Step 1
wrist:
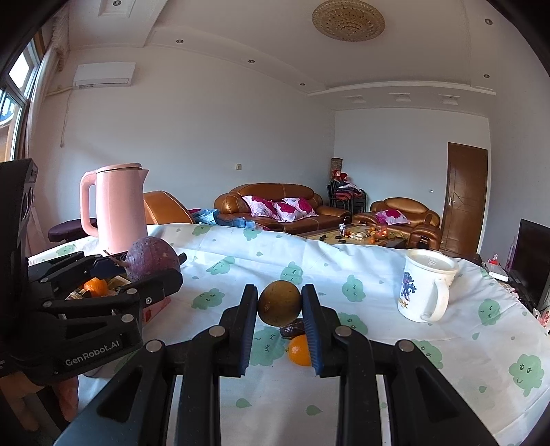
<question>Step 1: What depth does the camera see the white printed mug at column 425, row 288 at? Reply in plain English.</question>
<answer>The estimated depth of the white printed mug at column 425, row 288 from the camera is 9.5 inches.</answer>
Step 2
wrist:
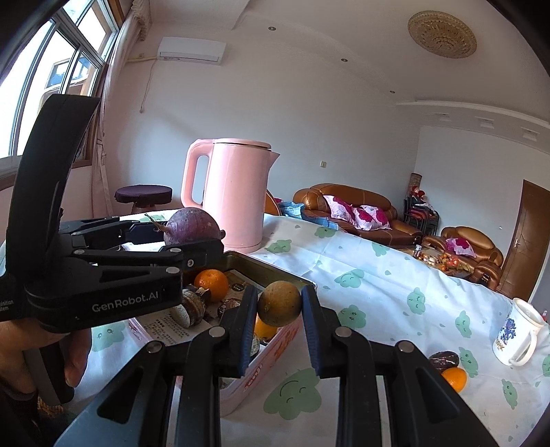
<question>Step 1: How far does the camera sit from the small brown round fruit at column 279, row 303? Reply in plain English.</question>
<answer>The small brown round fruit at column 279, row 303 is at a depth of 4.3 inches.</answer>
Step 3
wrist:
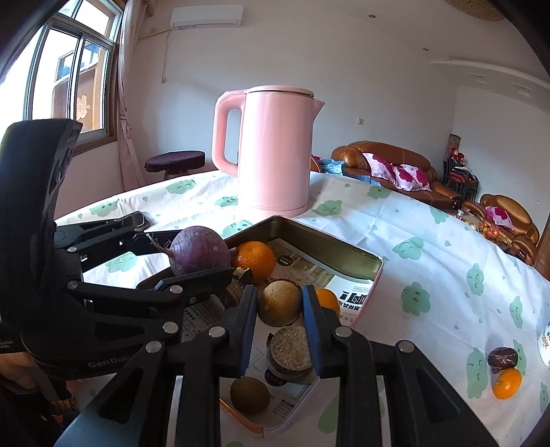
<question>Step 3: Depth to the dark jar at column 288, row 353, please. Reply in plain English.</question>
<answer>The range from the camera to the dark jar at column 288, row 353 is 4.8 inches.</answer>
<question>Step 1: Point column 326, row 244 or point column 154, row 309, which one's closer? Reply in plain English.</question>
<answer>For point column 154, row 309 versus point column 326, row 244, closer to the camera is point column 154, row 309.</answer>
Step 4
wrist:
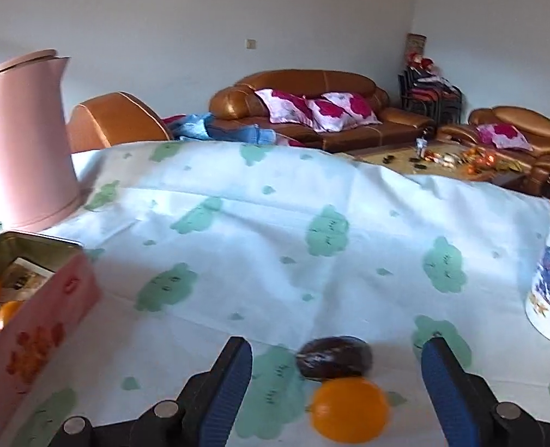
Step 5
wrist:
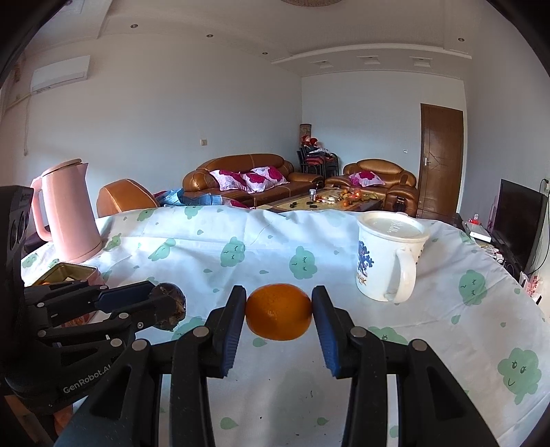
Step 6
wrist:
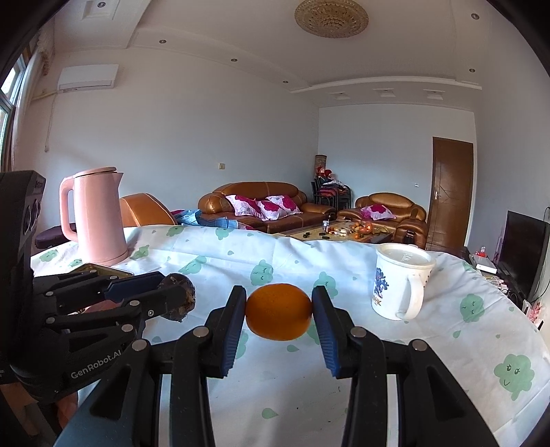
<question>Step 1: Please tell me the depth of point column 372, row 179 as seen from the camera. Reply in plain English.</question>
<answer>Seen from the camera, point column 372, row 179 lies at a depth of 155.6 inches.</answer>
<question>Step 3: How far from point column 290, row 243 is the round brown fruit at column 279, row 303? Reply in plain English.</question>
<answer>The vector from the round brown fruit at column 279, row 303 to point column 290, row 243 has a length of 7.0 inches.</answer>
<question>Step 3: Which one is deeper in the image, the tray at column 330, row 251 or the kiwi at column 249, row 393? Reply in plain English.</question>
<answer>Checking the kiwi at column 249, row 393 against the tray at column 330, row 251, the farther from the camera turns out to be the tray.</answer>
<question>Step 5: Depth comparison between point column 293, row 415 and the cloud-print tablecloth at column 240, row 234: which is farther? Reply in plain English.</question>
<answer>Of point column 293, row 415 and the cloud-print tablecloth at column 240, row 234, the one sitting further away is the cloud-print tablecloth at column 240, row 234.</answer>
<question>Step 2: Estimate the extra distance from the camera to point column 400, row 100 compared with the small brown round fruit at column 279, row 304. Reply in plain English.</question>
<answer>The depth gap between the small brown round fruit at column 279, row 304 and the farther point column 400, row 100 is 109.8 inches.</answer>
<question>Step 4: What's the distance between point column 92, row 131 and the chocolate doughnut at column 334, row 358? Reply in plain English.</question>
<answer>Point column 92, row 131 and the chocolate doughnut at column 334, row 358 sit about 57.3 inches from each other.</answer>
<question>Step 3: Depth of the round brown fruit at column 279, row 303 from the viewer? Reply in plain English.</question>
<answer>The z-distance from the camera to the round brown fruit at column 279, row 303 is 4.3 inches.</answer>
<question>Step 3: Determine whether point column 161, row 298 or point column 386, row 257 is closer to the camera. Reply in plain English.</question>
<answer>When point column 161, row 298 and point column 386, row 257 are compared by distance to the camera, the closer is point column 161, row 298.</answer>
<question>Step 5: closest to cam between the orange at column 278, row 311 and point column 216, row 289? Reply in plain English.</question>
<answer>Looking at the orange at column 278, row 311 and point column 216, row 289, what sits nearer the lens is the orange at column 278, row 311.</answer>
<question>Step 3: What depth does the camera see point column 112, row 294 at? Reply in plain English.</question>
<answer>The depth of point column 112, row 294 is 3.1 inches.</answer>
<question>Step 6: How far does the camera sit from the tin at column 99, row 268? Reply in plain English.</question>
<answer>By my estimate, the tin at column 99, row 268 is 11.1 inches from the camera.</answer>
